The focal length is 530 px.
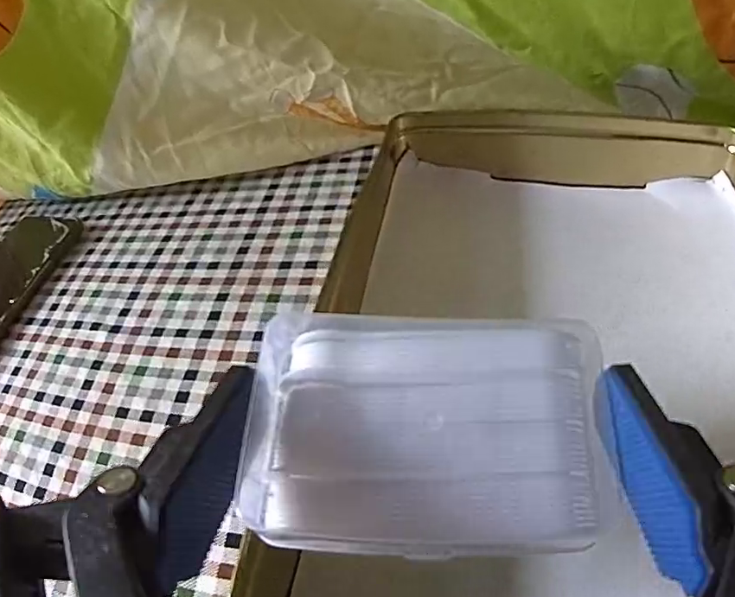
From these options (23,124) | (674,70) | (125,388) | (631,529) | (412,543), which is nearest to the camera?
(412,543)

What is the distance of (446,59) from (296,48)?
8.9cm

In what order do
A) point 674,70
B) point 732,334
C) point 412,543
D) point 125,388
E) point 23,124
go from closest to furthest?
point 412,543, point 732,334, point 125,388, point 674,70, point 23,124

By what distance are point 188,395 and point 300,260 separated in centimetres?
9.4

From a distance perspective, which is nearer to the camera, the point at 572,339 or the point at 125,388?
the point at 572,339

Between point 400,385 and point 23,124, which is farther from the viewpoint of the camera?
point 23,124

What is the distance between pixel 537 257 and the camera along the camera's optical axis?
24.4cm

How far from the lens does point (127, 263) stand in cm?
29.2

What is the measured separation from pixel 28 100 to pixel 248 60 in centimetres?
15.0

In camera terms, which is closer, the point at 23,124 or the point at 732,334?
the point at 732,334

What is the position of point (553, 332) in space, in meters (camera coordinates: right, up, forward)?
(0.042, -0.008, 0.116)

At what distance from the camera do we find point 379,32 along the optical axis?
27.3 cm

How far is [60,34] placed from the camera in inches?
10.00

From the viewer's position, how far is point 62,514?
0.073 metres

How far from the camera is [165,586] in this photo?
0.072 metres

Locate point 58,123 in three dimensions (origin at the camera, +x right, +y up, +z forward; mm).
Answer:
(-202, 103, 284)

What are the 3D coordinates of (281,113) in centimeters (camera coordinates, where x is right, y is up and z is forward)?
(-5.5, 11.1, 30.7)

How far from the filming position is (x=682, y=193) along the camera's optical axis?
0.255 metres

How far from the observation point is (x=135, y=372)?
234mm

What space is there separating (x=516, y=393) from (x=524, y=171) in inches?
8.01

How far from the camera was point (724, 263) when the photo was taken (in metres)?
0.221

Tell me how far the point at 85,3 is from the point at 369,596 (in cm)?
32.4

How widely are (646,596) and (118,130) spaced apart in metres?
0.356
